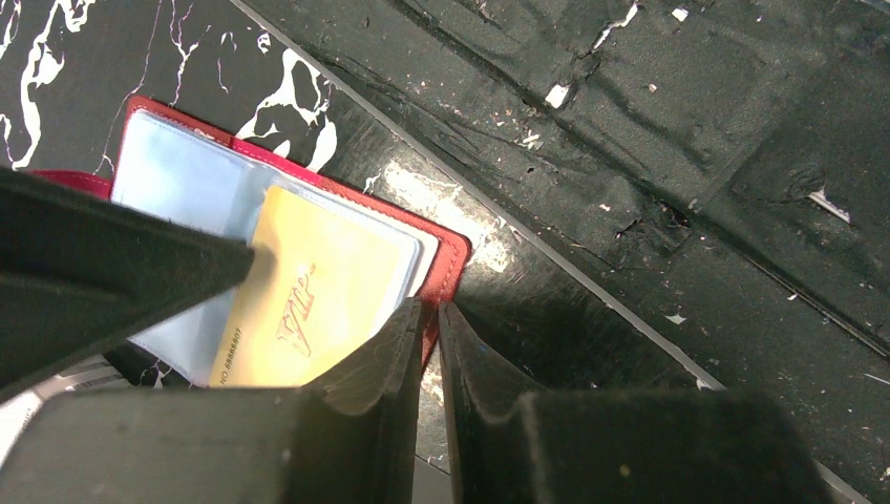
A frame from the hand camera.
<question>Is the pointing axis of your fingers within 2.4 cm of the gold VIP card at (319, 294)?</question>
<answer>no</answer>
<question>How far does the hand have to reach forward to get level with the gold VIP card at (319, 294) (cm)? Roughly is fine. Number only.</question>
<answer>1</answer>
